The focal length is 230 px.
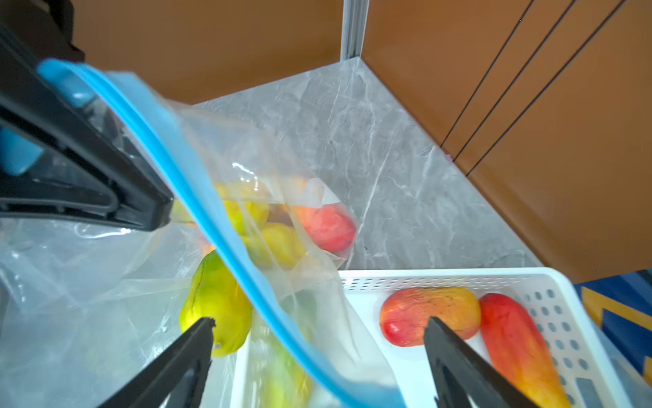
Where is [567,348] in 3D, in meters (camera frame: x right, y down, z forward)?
(0.253, 0.141, 0.232)

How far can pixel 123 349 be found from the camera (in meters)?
0.286

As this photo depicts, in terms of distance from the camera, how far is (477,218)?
36.7 cm

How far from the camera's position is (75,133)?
0.234 ft

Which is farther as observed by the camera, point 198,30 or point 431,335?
point 198,30

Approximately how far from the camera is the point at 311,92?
1.688 feet

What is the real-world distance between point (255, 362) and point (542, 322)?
1.043ft

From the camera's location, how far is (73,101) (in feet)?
0.248

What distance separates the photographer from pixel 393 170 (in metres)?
0.413

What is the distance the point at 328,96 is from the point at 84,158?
487mm

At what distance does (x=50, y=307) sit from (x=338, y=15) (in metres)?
0.723

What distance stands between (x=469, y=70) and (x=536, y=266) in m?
0.290

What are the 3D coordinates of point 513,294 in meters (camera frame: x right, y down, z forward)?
(0.245, 0.112, 0.287)

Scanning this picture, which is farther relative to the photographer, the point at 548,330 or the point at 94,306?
the point at 94,306

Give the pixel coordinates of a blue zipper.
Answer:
(198, 198)

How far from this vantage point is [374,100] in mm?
500

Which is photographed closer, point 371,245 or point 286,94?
point 371,245

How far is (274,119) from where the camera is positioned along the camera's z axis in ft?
1.565
